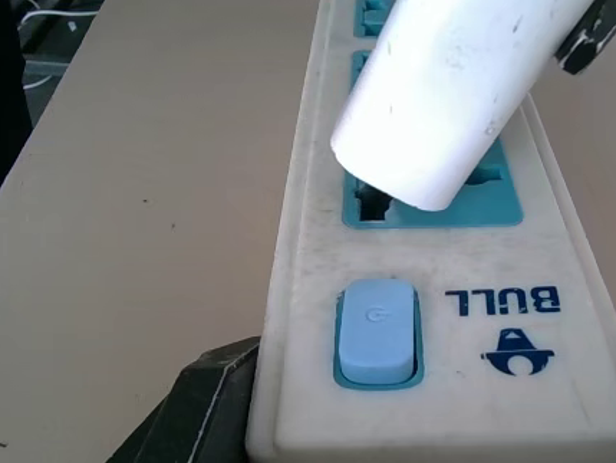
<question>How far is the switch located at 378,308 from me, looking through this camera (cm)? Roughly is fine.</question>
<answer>8 centimetres.</answer>
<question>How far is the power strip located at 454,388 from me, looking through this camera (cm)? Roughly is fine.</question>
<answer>8 centimetres.</answer>
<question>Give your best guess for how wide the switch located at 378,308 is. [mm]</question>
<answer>11 millimetres.</answer>
